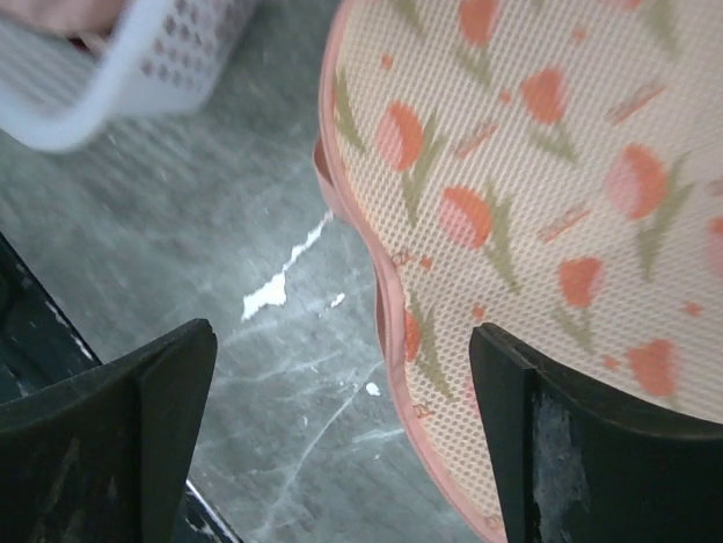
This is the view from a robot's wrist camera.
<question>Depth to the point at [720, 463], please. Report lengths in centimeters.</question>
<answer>5</answer>
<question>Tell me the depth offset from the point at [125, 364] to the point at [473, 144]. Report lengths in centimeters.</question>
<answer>11</answer>
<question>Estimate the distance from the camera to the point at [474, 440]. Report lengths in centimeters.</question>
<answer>21</answer>
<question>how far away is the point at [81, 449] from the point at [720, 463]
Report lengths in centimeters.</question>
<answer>8</answer>
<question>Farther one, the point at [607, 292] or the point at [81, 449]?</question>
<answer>point at [607, 292]</answer>
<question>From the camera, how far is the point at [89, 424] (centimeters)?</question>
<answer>8</answer>
